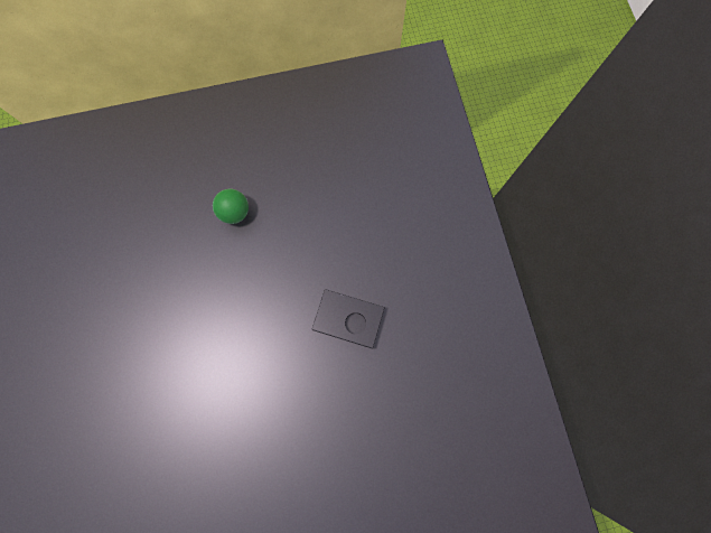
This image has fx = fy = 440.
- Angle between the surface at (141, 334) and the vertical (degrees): 90
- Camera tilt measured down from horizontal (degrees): 77
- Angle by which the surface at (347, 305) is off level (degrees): 0
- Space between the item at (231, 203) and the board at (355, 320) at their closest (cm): 12
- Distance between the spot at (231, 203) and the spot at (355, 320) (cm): 19
